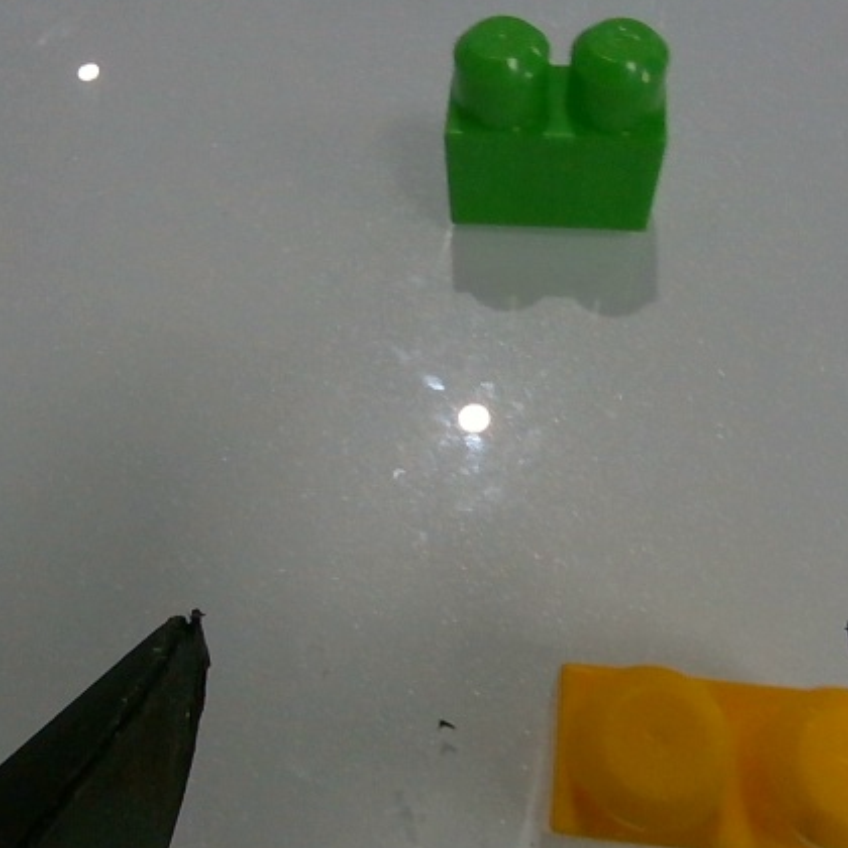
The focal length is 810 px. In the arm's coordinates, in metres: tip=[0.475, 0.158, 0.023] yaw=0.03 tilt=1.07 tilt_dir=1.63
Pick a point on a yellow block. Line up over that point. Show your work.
Yellow block: at (727, 768)
Spot straight below the gripper: (484, 750)
Offset right in the picture ≈ 0.041 m
Offset up in the picture ≈ -0.011 m
Picture right, in the arm's axes = (cos(yaw), sin(yaw)) = (cos(0.03), sin(0.03)) = (1.000, 0.030)
Picture up, in the arm's axes = (-sin(yaw), cos(yaw)) = (-0.030, 1.000)
Move = offset right × picture right + offset up × picture up = 0.041 × (1.000, 0.030) + (-0.011) × (-0.030, 1.000) = (0.041, -0.010) m
Goal = tip + move = (0.475, 0.158) + (0.041, -0.010) = (0.516, 0.148) m
Length of the move = √(0.041² + (-0.010)²) = 0.042 m
Lined up before moving (within 0.02 m)? 0.042 ≥ 0.02, so no
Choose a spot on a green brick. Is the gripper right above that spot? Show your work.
Green brick: at (558, 126)
Spot straight below the gripper: (484, 750)
Offset right in the picture ≈ 0.023 m
Offset up in the picture ≈ 0.154 m
Picture right, in the arm's axes = (cos(yaw), sin(yaw)) = (cos(0.03), sin(0.03)) = (1.000, 0.030)
Picture up, in the arm's axes = (-sin(yaw), cos(yaw)) = (-0.030, 1.000)
Move = offset right × picture right + offset up × picture up = 0.023 × (1.000, 0.030) + 0.154 × (-0.030, 1.000) = (0.018, 0.155) m
Goal = tip + move = (0.475, 0.158) + (0.018, 0.155) = (0.493, 0.313) m
Length of the move = √(0.018² + 0.155²) = 0.156 m
Lined up (within 0.02 m)? 0.156 ≥ 0.02, so no
